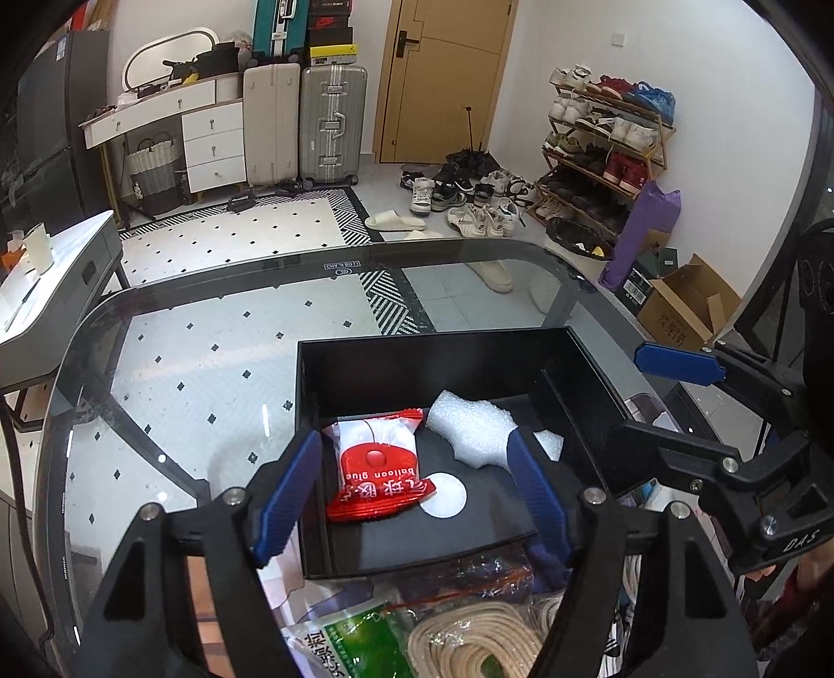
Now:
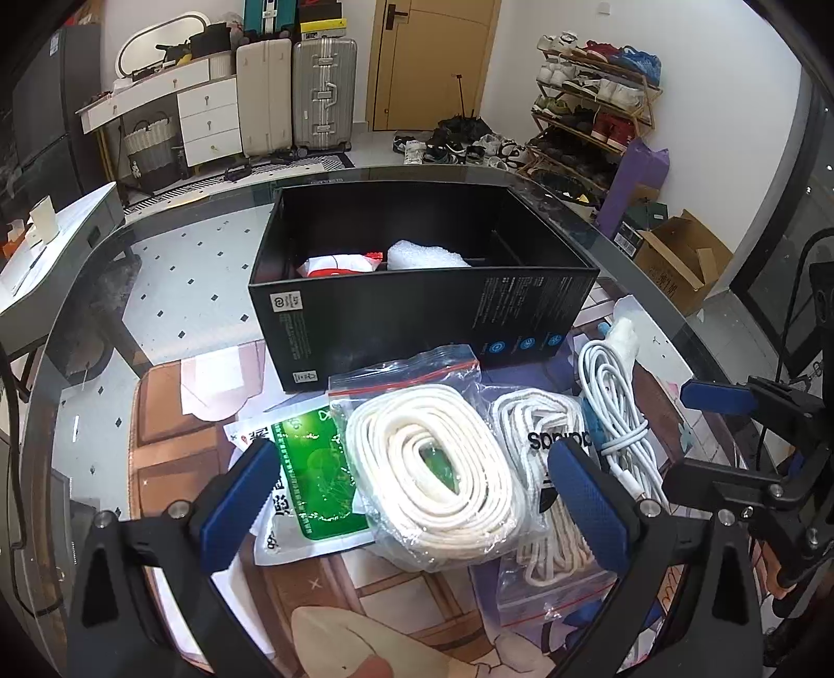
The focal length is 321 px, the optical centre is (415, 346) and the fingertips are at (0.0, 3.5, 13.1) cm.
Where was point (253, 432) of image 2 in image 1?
[308, 636]
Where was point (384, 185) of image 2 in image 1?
[423, 338]
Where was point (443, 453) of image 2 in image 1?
[503, 671]
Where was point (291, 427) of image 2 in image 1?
[346, 630]
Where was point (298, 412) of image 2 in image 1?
[350, 613]
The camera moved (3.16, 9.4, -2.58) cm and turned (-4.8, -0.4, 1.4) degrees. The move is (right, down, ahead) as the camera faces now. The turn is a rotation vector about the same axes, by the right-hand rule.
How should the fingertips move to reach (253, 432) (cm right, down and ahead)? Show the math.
In image 1: (308, 636)
Lens distortion: too large to triangulate
Depth by eye ≈ 14.2 cm
Right of the camera ≈ -8.2 cm
Down from the camera ≈ 4.3 cm
Offset = (right, down, depth) − fingertips = (-8.2, 4.3, 14.2) − (0.0, 3.5, 13.1) = (-8.2, 0.8, 1.1) cm
Between the fingers? no
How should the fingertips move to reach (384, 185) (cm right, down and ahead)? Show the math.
In image 1: (423, 338)
Lens distortion: too large to triangulate
Depth by eye ≈ 20.5 cm
Right of the camera ≈ -2.2 cm
Down from the camera ≈ -11.3 cm
Offset = (right, down, depth) − fingertips = (-2.2, -11.3, 20.5) − (0.0, 3.5, 13.1) = (-2.2, -14.8, 7.4) cm
Between the fingers? no
